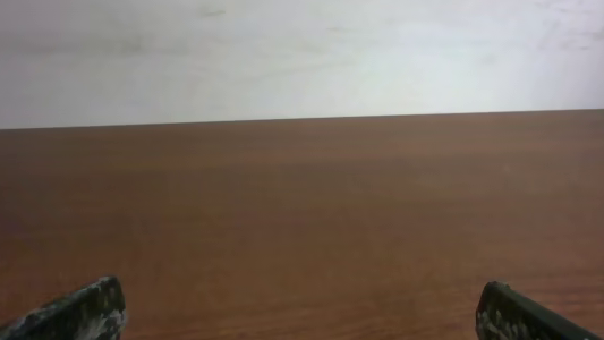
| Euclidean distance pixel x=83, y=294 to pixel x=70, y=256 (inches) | 12.7 |
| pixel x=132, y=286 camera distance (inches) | 12.5 |
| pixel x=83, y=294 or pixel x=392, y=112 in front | pixel x=83, y=294 |
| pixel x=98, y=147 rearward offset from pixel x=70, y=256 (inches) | 7.4 |
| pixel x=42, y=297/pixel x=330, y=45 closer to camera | pixel x=42, y=297 |
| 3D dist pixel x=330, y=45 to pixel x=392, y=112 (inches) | 6.5 |
